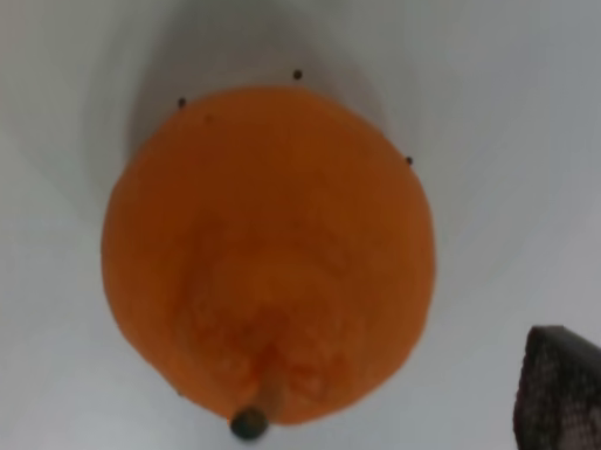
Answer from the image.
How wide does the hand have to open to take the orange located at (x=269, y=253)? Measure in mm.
79 millimetres

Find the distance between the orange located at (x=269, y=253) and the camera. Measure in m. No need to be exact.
0.14 metres

